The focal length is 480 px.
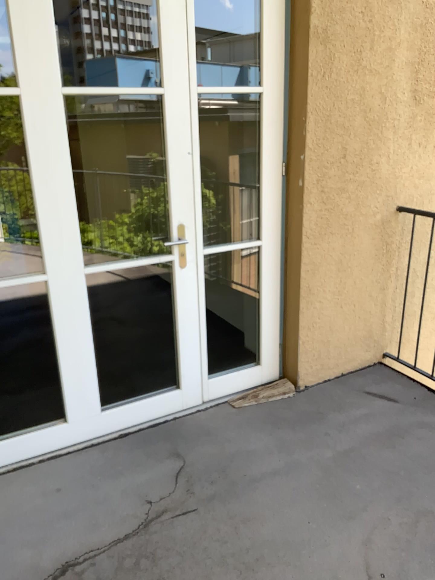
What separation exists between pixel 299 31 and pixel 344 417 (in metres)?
1.98

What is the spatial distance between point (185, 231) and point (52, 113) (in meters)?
0.83

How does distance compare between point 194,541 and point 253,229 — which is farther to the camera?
point 253,229

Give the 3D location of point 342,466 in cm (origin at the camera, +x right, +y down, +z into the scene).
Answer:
(58, 85, 226)

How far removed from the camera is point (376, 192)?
9.23 ft

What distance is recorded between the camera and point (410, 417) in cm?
261

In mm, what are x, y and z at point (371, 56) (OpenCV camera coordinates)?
(809, -1184, 2531)

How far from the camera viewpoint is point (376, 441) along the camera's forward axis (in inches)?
95.4

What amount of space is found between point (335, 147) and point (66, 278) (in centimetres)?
154

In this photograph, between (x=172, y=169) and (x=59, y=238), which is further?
(x=172, y=169)

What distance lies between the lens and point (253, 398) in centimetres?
287

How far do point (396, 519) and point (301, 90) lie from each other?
6.56 ft

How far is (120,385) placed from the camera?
2596mm

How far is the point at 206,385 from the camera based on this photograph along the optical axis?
281 centimetres

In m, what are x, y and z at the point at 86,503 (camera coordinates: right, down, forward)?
(-0.57, 0.95, 2.11)

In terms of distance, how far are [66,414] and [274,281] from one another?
4.38ft

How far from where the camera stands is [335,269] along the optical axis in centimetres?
283

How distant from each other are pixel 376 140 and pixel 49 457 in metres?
2.41

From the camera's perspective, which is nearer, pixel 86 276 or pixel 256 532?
pixel 256 532

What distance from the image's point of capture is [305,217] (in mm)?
2631

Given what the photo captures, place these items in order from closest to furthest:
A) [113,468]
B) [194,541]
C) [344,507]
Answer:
[194,541] < [344,507] < [113,468]

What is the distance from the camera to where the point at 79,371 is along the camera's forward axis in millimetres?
2395

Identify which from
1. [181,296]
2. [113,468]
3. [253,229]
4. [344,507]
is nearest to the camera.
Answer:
[344,507]
